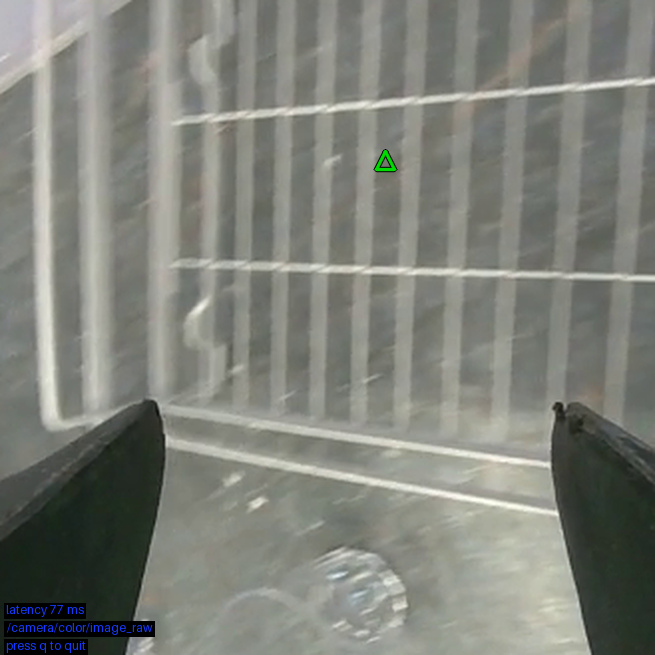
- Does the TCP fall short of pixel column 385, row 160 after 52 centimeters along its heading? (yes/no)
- No.
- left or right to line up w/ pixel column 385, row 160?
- Right.
